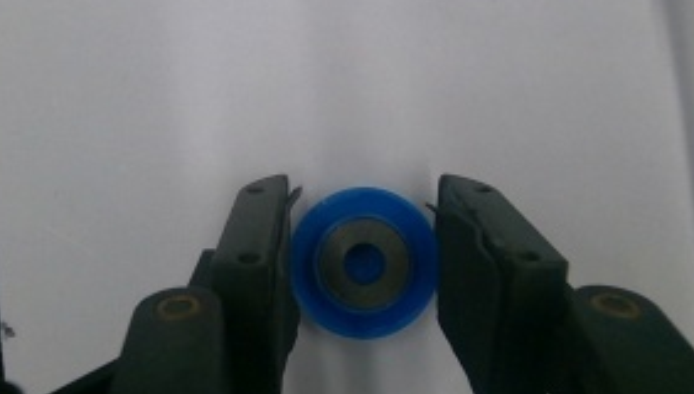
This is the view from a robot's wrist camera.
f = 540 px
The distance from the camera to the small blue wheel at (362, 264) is 10.4 centimetres.
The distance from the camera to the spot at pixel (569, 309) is 6.6 centimetres.
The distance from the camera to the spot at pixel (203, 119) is 11.0 centimetres.
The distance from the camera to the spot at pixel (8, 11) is 10.8 centimetres.
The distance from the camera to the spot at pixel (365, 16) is 11.2 centimetres.
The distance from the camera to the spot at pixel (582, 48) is 11.5 centimetres.
